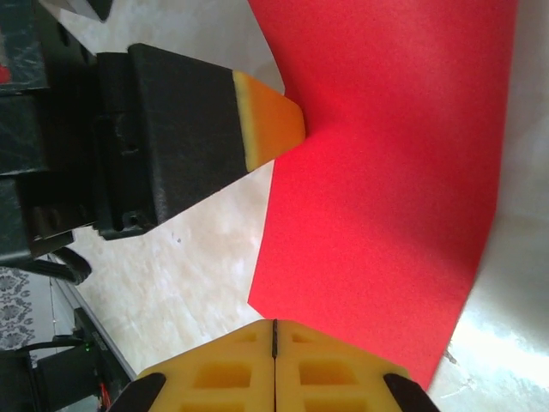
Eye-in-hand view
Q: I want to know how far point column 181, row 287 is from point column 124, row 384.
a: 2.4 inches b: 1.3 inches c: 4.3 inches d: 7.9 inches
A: d
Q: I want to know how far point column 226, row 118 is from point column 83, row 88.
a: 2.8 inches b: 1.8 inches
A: b
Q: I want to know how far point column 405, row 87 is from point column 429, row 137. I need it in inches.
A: 0.8 inches
